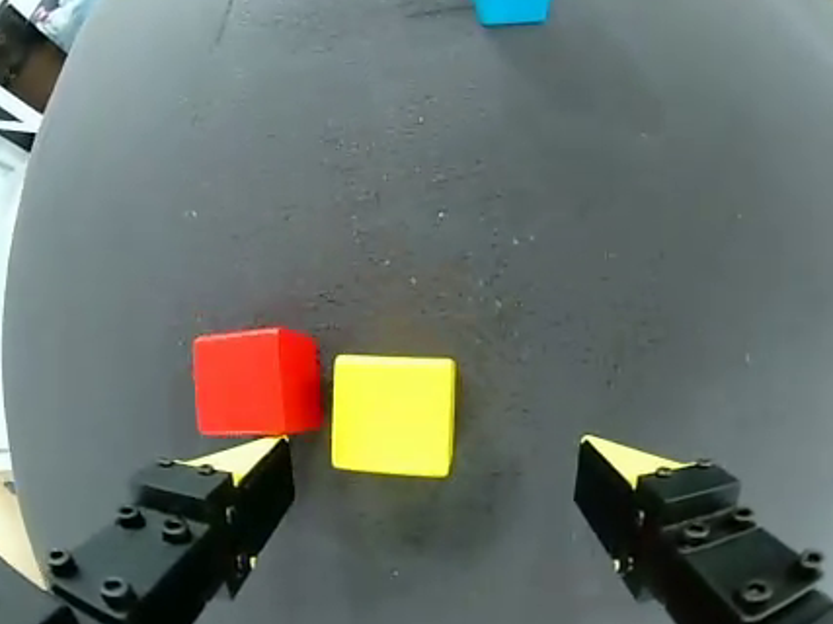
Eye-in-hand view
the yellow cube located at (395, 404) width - 31 millimetres.
